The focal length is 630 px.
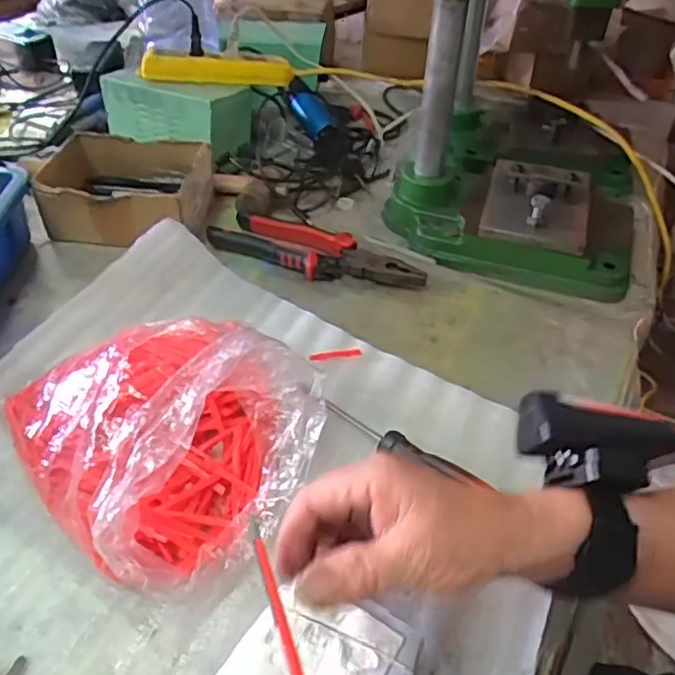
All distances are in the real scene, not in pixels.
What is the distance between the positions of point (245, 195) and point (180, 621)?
44.3cm

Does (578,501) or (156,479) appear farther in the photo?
(156,479)

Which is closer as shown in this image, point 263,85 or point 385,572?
point 385,572

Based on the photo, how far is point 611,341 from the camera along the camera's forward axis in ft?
1.84

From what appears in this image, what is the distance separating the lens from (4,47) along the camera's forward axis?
3.496 feet

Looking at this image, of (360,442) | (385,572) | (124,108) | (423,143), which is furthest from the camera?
(124,108)

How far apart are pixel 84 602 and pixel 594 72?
1.00m

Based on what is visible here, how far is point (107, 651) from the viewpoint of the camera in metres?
0.36

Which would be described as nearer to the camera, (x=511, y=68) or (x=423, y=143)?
(x=423, y=143)

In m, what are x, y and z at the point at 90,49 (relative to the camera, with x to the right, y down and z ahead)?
(-0.442, -0.516, 1.084)

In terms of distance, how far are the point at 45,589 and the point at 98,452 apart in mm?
100

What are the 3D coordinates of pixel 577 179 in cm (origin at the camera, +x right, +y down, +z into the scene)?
(25.1, -16.6, 66.8)

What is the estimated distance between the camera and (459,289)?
617mm

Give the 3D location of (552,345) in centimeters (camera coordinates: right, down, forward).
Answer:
(18.5, 0.7, 55.2)

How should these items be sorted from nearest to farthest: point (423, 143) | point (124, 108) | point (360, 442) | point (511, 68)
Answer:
point (360, 442), point (423, 143), point (124, 108), point (511, 68)

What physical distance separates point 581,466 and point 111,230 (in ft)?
1.69

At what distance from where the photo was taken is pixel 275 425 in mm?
428

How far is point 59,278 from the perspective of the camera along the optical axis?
24.63 inches

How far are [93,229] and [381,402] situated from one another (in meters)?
0.36

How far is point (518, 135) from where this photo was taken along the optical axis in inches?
31.31

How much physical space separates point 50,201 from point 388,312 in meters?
0.36

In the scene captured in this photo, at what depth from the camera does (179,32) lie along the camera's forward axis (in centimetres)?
81.1

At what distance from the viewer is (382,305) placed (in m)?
0.60
